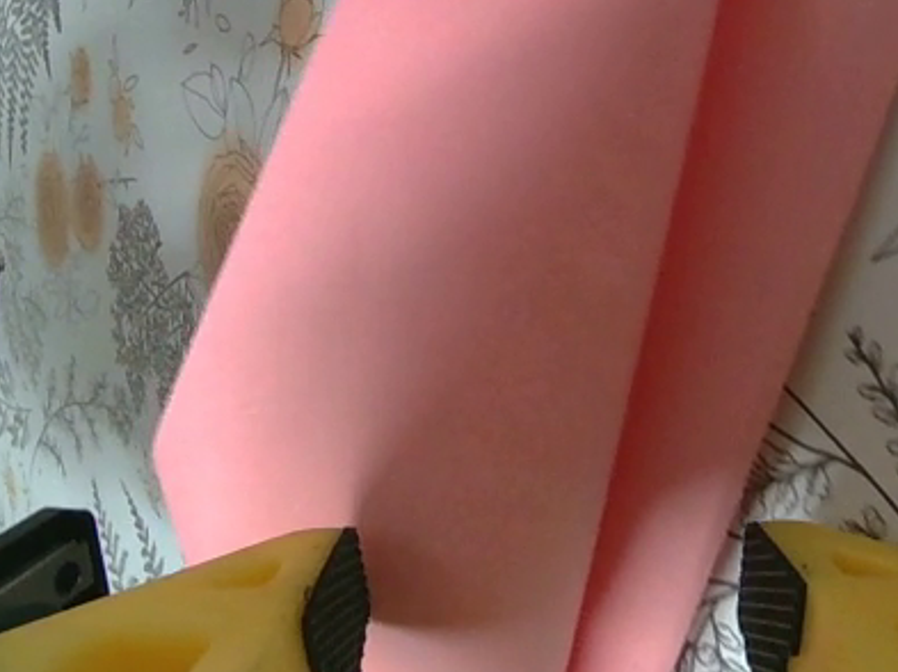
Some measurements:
[request] what's the side-to-side gap from the fingers to the pink paper at (433, 316)
[reply] Left: 13 mm.
[request] Compute the depth of the pink paper at (433, 316) in camera coordinates.
[reply] 96 mm.
[request] Gripper frame: the pink paper at (433, 316)'s up/down offset from the tool axis?
[reply] Up: 22 mm.
